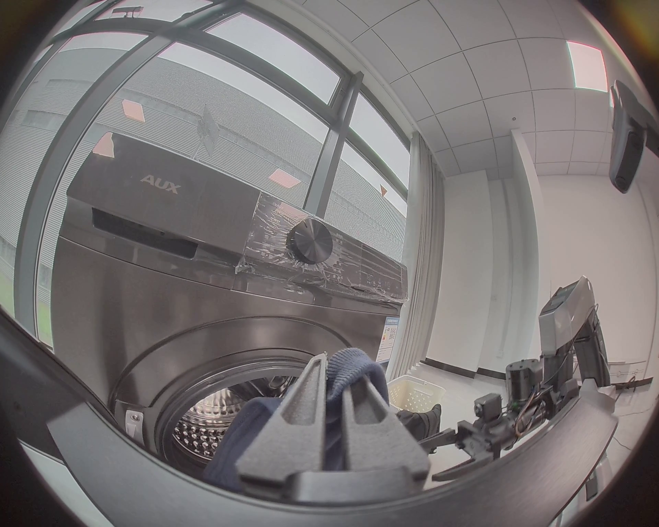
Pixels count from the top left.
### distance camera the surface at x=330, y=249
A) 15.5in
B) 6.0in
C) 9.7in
C

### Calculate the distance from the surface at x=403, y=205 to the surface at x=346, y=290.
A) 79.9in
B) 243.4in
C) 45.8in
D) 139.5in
A

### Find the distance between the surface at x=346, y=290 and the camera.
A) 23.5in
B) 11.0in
B

